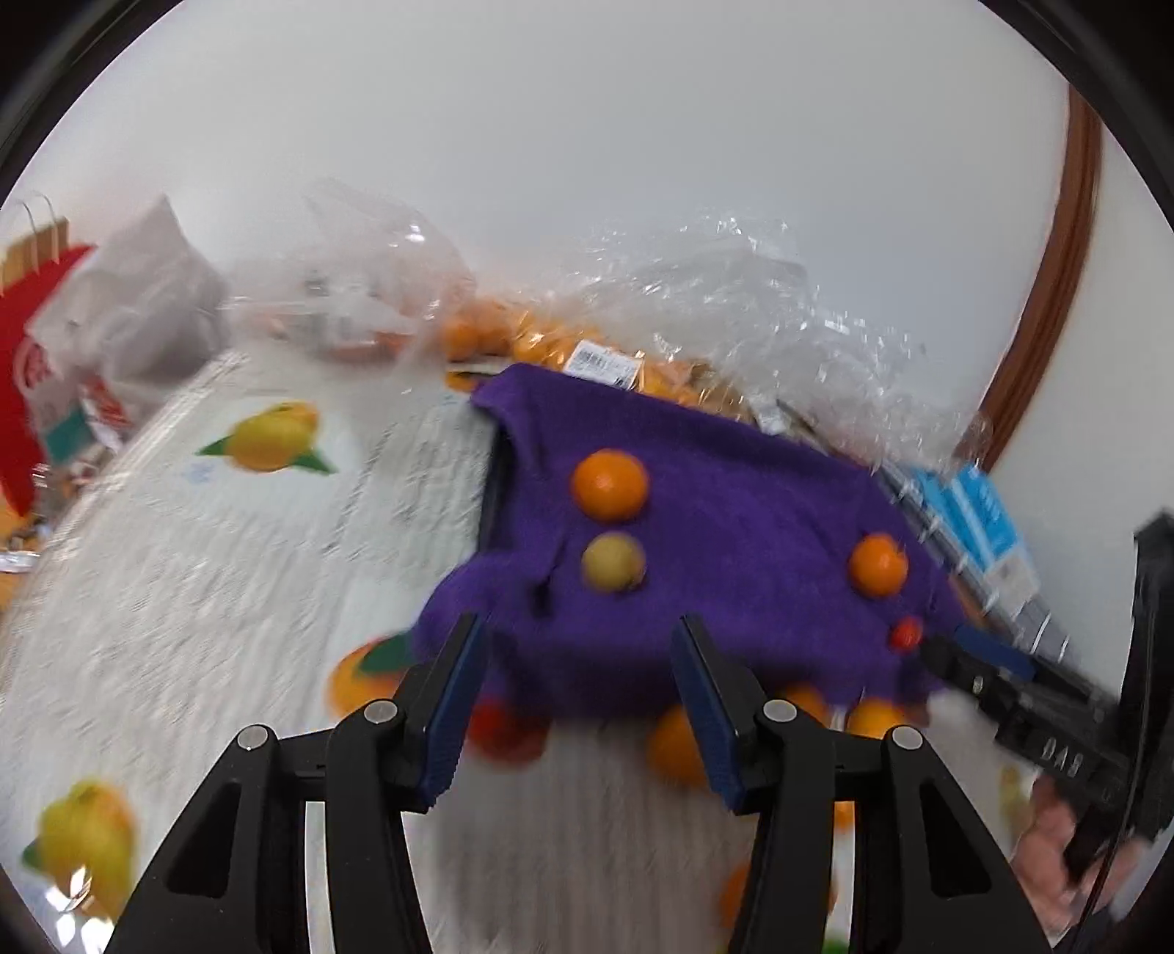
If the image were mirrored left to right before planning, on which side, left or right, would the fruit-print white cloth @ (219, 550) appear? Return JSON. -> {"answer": "right"}
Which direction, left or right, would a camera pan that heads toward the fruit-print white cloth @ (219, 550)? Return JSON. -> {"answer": "left"}
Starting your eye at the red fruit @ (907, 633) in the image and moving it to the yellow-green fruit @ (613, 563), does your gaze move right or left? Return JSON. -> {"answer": "left"}
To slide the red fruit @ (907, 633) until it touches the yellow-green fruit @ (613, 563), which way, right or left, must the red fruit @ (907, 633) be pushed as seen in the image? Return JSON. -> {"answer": "left"}
